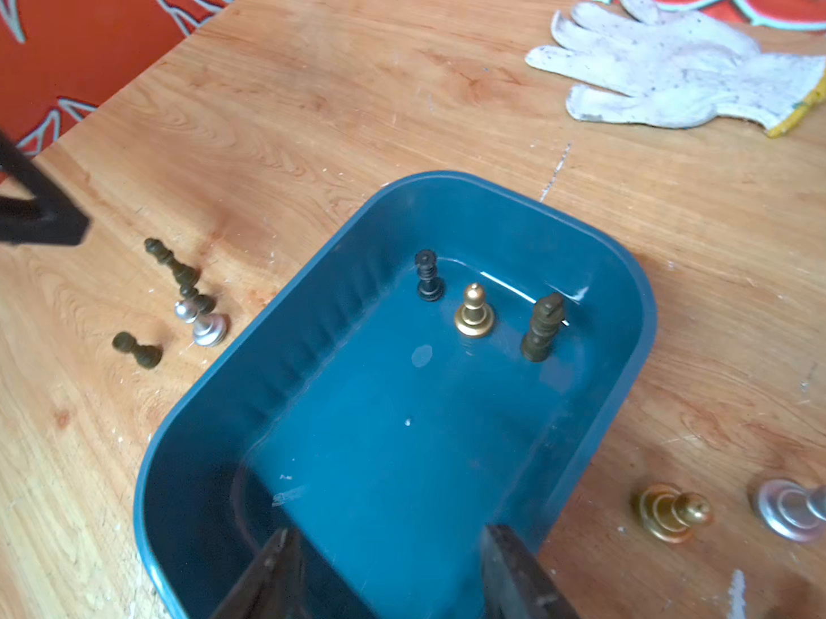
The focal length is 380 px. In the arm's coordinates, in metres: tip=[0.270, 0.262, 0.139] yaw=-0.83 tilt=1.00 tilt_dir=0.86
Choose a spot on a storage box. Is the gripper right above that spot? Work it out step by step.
Storage box: at (388, 410)
Spot straight below the gripper: (436, 557)
Error right in the picture: about -0.026 m
Error up in the picture: about 0.075 m
Picture right, in the arm's axes = (cos(yaw), sin(yaw)) = (cos(-0.83), sin(-0.83)) = (0.675, -0.738)
Picture up, in the arm's axes = (-sin(yaw), cos(yaw)) = (0.738, 0.675)
Move = error right * picture right + error up * picture up = -0.026 * (0.675, -0.738) + 0.075 * (0.738, 0.675) = (0.038, 0.070) m
Target = tip + move = (0.270, 0.262) + (0.038, 0.070) = (0.308, 0.332) m
Distance to move = sqrt(0.038^2 + 0.070^2) = 0.080 m
Lined up (within 0.02 m)? 0.080 >= 0.02, so no
